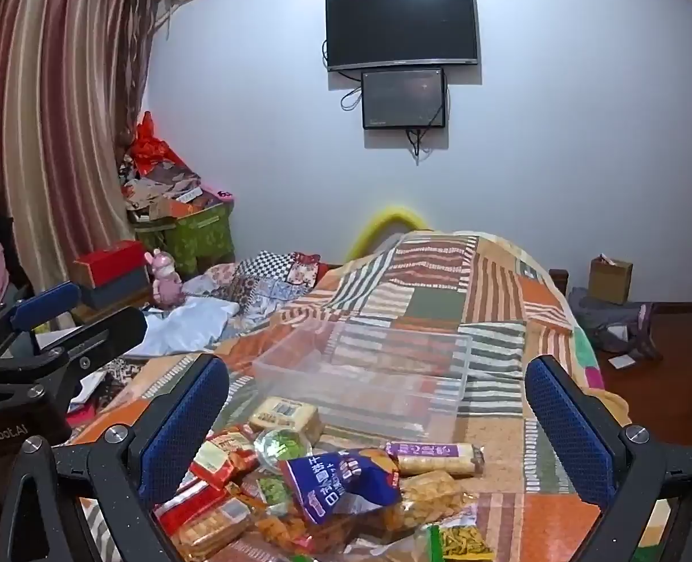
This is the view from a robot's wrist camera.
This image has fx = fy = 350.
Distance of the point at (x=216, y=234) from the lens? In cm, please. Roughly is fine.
around 190 centimetres
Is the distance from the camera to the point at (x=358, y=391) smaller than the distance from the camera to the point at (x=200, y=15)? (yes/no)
yes
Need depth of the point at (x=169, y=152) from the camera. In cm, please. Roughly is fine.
around 199 centimetres
